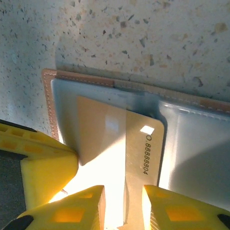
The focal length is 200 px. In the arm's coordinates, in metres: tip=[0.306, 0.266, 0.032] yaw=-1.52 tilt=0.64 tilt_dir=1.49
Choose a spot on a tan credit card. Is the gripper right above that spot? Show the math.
Tan credit card: at (132, 150)
Spot straight below the gripper: (142, 176)
Gap right in the picture ≈ -0.005 m
Gap up in the picture ≈ 0.014 m
Picture right, in the arm's axes = (cos(yaw), sin(yaw)) = (cos(-1.52), sin(-1.52)) = (0.051, -0.999)
Picture up, in the arm's axes = (-sin(yaw), cos(yaw)) = (0.999, 0.051)
Move = gap right × picture right + gap up × picture up = -0.005 × (0.051, -0.999) + 0.014 × (0.999, 0.051) = (0.014, 0.006) m
Target = tip + move = (0.306, 0.266) + (0.014, 0.006) = (0.320, 0.272) m
Length of the move = √(0.014² + 0.006²) = 0.015 m
Lined up (within 0.02 m)? 0.015 < 0.02, so yes
